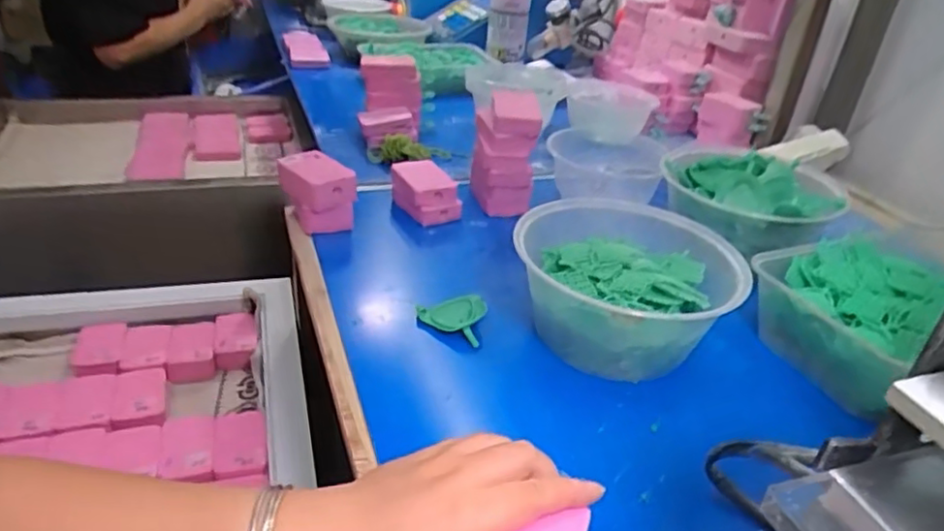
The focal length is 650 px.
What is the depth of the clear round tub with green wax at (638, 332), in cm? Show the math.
Edge pixels: (528, 285), (753, 285)
Real size: about 17.1 cm
Apparent size = 753 - 528 = 225 px
Depth = focal length * real size / apparent size = 650 * 17.1 / 225 = 49.4 cm
